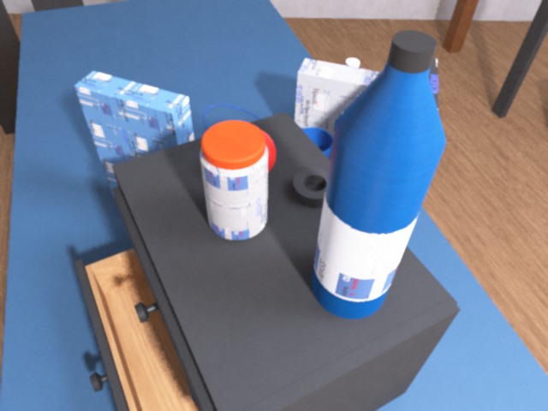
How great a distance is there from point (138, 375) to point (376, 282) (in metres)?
0.449

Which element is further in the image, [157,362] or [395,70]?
[157,362]

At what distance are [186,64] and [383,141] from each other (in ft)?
3.729

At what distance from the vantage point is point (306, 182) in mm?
644

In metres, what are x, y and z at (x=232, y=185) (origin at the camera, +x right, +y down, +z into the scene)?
(-0.046, -0.022, 0.499)

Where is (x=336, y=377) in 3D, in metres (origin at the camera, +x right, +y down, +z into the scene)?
(0.065, 0.177, 0.465)

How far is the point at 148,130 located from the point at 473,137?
7.303 ft

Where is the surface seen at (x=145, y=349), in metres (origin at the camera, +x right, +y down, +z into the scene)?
(-0.210, 0.236, 0.739)

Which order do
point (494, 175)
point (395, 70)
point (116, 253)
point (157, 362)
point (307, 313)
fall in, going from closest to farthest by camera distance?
point (395, 70) < point (307, 313) < point (157, 362) < point (116, 253) < point (494, 175)

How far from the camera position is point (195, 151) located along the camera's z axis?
2.273 ft

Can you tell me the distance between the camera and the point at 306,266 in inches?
21.89

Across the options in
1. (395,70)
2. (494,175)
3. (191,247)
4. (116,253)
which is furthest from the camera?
(494,175)

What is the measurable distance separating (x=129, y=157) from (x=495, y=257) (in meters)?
1.714

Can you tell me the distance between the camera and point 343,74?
948 millimetres

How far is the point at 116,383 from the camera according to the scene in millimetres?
600

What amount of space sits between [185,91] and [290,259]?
840 millimetres

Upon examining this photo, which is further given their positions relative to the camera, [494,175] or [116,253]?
[494,175]

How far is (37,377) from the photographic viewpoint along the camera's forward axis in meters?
0.725

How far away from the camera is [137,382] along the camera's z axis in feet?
2.309

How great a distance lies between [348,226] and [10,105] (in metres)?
2.471

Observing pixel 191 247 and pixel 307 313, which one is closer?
pixel 307 313

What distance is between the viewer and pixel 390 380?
0.600 m

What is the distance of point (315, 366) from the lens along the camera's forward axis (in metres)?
0.473
